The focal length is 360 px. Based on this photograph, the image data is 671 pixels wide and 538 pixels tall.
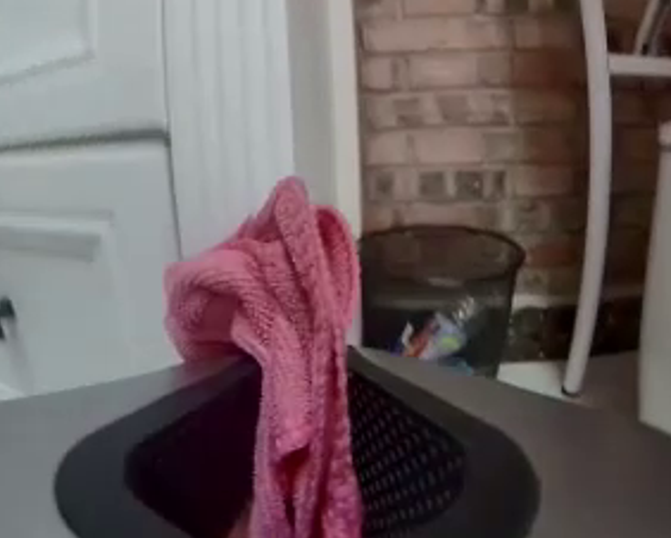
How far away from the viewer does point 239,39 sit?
0.355 feet

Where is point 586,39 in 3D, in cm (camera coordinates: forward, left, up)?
(36.8, -35.1, 28.8)

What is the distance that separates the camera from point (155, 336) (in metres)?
0.166

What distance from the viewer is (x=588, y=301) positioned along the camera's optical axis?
51.2 cm

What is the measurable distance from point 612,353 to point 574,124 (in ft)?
1.566

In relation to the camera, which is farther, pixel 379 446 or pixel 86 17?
pixel 86 17

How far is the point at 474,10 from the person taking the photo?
46.2 centimetres

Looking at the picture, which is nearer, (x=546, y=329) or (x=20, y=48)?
(x=20, y=48)

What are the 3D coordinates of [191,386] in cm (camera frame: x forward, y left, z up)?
(8.4, 3.4, -2.9)

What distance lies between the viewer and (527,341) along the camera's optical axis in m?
0.685

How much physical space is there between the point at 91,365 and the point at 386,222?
51.6 cm

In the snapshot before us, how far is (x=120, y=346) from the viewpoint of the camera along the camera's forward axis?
0.176m

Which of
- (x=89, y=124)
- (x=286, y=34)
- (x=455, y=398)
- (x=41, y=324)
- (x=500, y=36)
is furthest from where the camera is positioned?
(x=500, y=36)

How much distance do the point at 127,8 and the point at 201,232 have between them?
10.0 centimetres

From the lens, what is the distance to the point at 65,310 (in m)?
0.176

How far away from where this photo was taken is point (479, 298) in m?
0.496

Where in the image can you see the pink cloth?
[281,341]

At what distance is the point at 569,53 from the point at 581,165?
0.630 ft
